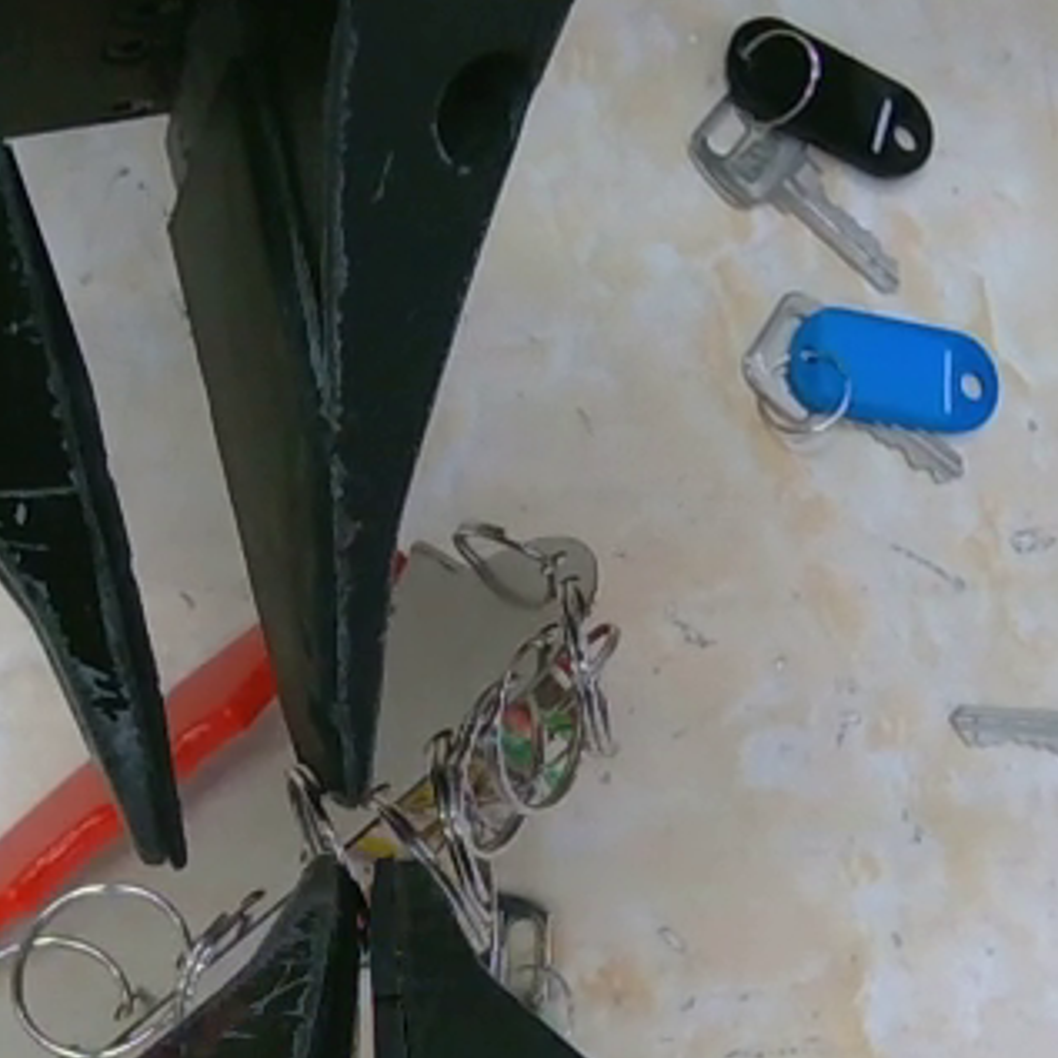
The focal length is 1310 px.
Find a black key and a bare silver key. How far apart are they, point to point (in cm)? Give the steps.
Black key: at (792, 81), depth ≈ 26.2 cm
Bare silver key: at (755, 165), depth ≈ 26.6 cm
Gap across the image ≈ 1.7 cm
Depth gap = 26.6 - 26.2 = 0.4 cm
Distance = √(gap across the image² + depth gap²) = √(1.7² + 0.4²) = 1.7 cm
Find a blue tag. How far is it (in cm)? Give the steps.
Position in the image: (866, 365)
Edges: (884, 423), (904, 321)
Span in pixels = √((904 - 884)² + (423 - 321)²) = 104 px
True span ≈ 2.2 cm
Distance = focal length × true span / span in pixels = 1310 × 2.2 / 104 = 27.7 cm
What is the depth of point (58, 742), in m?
0.24
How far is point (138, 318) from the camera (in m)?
0.24
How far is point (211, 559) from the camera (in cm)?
24.4
